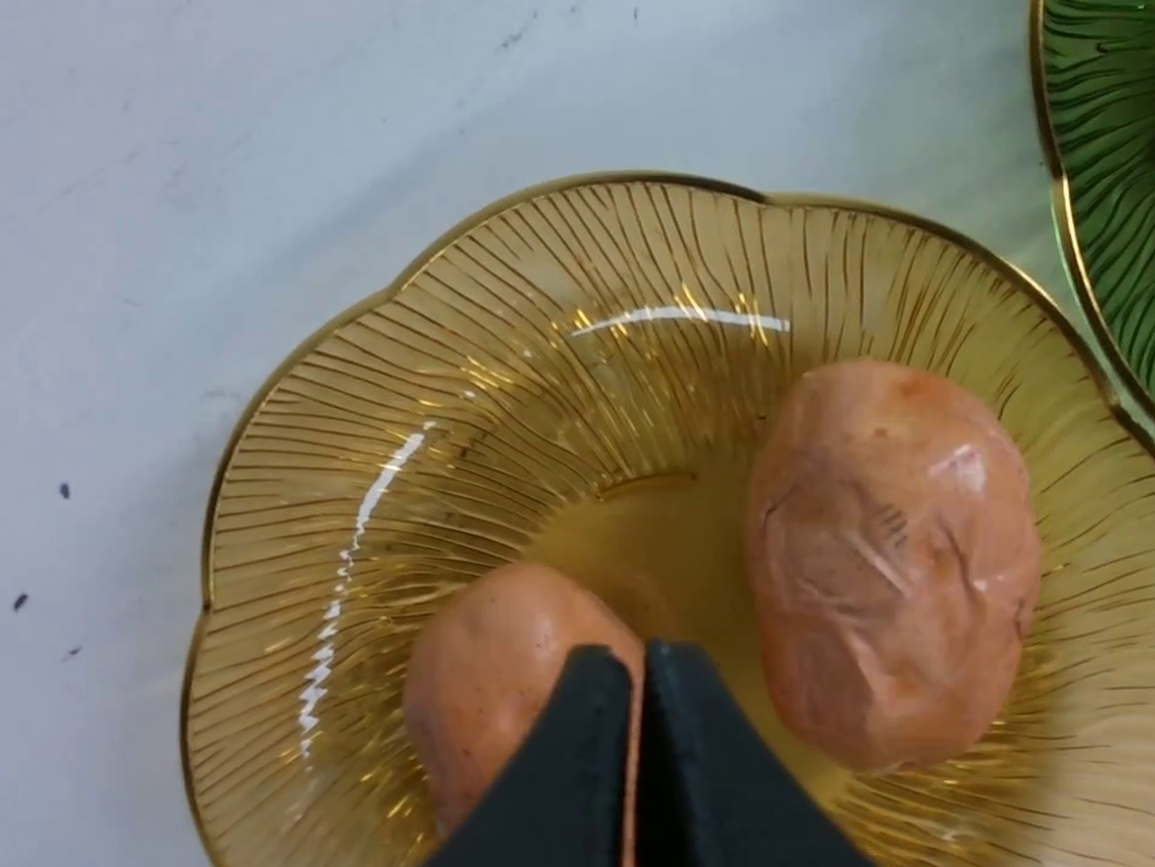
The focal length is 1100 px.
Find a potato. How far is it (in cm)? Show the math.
Position in the image: (892, 546)
Opposite edges: (867, 362), (921, 766)
Size in the image = sqrt((921 - 867)**2 + (766 - 362)**2) = 408 px
Real size ~ 8.4 cm
Distance = focal length * real size / size in the image = 1100 * 8.4 / 408 = 22.6 cm
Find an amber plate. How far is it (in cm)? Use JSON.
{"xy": [513, 416], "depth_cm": 28.0}
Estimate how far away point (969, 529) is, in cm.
21.7
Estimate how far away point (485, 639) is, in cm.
23.9
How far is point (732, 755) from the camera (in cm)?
9.1
